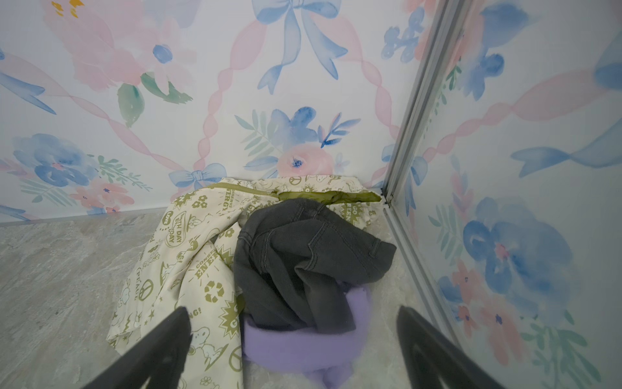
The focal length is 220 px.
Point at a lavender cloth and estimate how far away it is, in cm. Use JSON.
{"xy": [305, 351], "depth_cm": 31.2}
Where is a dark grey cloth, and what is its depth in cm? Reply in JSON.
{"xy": [303, 252], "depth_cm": 31.2}
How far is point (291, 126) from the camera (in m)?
0.487
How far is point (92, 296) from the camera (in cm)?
43.8
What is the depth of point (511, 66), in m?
0.284
